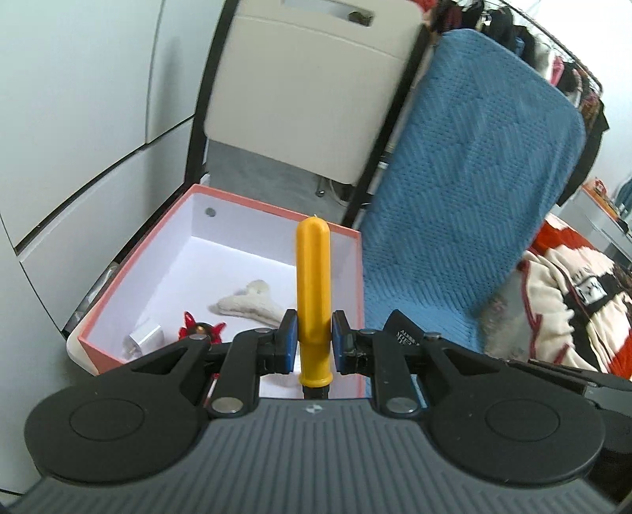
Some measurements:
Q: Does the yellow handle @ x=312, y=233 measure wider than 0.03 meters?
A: No.
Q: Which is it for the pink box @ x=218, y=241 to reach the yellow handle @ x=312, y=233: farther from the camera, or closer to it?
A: Closer.
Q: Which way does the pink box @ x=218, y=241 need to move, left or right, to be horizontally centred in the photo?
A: Right.
